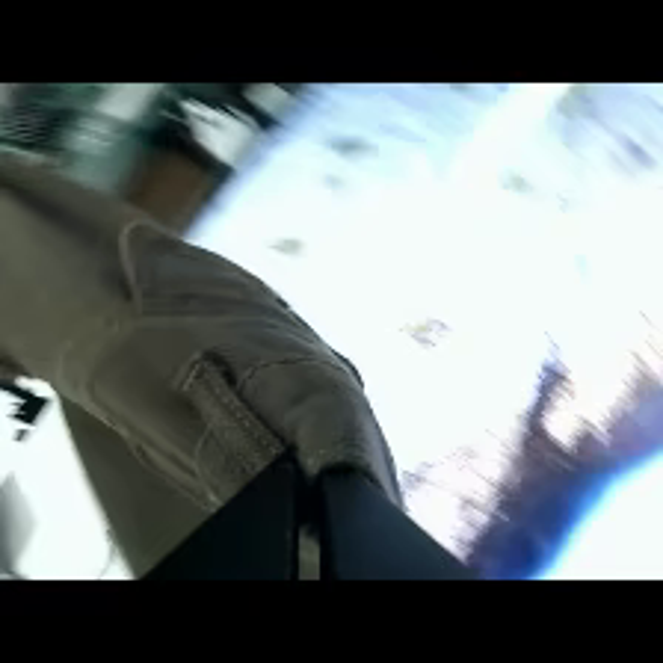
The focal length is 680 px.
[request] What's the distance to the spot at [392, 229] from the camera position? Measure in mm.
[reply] 764 millimeters
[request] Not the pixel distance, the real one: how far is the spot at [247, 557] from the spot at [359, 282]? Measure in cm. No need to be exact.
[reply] 65 centimeters
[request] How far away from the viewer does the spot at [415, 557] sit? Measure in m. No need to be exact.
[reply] 0.13 meters
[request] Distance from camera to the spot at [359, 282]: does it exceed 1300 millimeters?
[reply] no
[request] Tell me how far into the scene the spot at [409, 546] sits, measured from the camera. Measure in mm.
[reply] 133 millimeters
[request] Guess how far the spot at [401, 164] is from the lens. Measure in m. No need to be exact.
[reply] 0.78 meters
